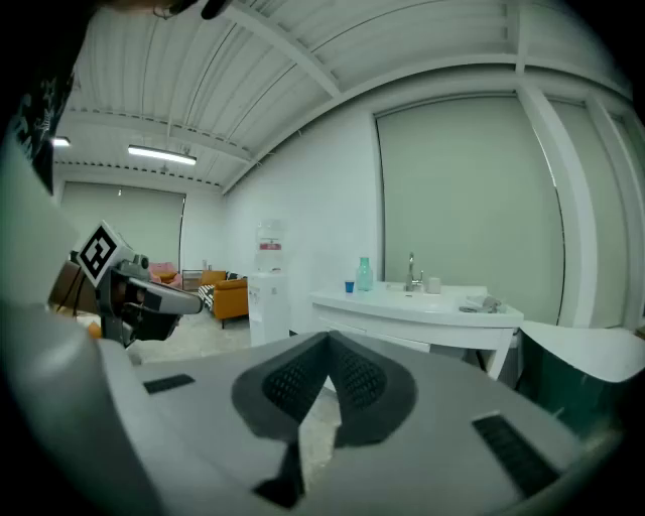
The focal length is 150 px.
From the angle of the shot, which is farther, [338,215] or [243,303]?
[243,303]

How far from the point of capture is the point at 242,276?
8.676 feet

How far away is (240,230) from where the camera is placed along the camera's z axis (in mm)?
2818

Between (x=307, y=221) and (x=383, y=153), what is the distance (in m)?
1.027

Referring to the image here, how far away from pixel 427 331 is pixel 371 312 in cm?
25.1

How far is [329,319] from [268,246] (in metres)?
0.821

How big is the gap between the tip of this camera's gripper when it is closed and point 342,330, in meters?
0.738

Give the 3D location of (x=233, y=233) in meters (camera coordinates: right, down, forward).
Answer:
(-2.090, -0.496, 3.095)

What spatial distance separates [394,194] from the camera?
119.4 cm

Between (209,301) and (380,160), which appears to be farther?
(209,301)

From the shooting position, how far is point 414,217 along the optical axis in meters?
1.092

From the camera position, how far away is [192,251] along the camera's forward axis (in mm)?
3047

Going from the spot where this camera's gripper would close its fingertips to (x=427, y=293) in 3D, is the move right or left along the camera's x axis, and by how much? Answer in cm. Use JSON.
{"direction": "right", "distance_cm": 64.8}

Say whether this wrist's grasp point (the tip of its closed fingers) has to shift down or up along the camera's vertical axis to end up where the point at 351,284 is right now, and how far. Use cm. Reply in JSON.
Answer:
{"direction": "down", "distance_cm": 14.3}

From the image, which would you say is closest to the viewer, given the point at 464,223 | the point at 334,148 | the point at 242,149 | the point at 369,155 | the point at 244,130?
the point at 464,223

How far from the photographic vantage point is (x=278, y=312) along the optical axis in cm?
127.2

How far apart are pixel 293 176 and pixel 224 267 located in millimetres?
3079

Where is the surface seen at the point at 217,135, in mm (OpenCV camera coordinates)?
(-1775, -1953, 1770)

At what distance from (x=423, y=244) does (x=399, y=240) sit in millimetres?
193

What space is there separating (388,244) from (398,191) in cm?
46.2

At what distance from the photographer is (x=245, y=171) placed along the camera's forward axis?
2.646 meters

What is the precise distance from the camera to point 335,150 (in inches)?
55.85

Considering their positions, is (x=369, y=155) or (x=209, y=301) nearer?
(x=369, y=155)

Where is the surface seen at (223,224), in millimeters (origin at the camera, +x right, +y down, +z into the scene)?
(-2782, -841, 3612)

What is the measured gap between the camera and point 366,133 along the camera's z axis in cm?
119.6

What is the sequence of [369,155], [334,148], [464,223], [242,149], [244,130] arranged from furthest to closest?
[242,149] > [244,130] > [334,148] > [369,155] > [464,223]

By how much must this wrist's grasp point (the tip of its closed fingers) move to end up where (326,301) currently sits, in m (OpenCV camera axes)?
(0.006, 0.195, 0.682)
